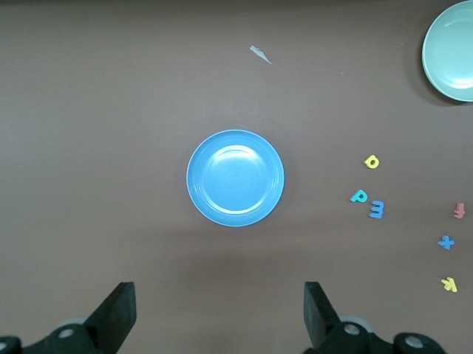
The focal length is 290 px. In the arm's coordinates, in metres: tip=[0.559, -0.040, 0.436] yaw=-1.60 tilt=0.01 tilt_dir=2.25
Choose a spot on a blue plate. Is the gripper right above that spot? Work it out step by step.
Blue plate: at (235, 171)
Going straight down, the gripper lands at: (235, 190)
Error right in the picture ~ 0.000 m
Error up in the picture ~ 0.039 m
Picture right, in the arm's axes = (cos(yaw), sin(yaw)) = (cos(-1.60), sin(-1.60)) = (-0.029, -1.000)
Picture up, in the arm's axes = (-sin(yaw), cos(yaw)) = (1.000, -0.029)
Move = error right * picture right + error up * picture up = 0.000 * (-0.029, -1.000) + 0.039 * (1.000, -0.029) = (0.039, -0.001) m
Goal = tip + move = (0.559, -0.040) + (0.039, -0.001) = (0.598, -0.041) m
Distance to move = sqrt(0.039**2 + (-0.001)**2) = 0.039 m
Lined up (within 0.02 m)? 0.039 >= 0.02, so no
